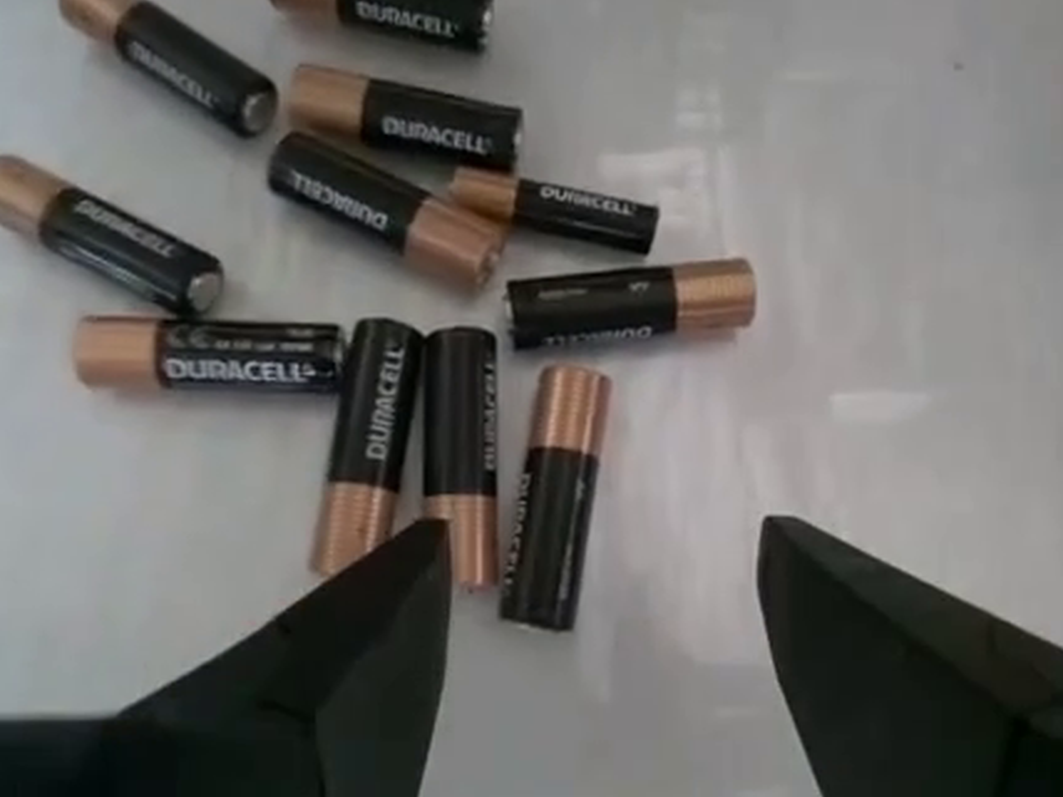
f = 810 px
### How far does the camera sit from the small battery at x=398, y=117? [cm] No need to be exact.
16 centimeters

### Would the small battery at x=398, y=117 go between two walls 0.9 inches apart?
yes

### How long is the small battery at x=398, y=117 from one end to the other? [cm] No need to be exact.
5 centimeters

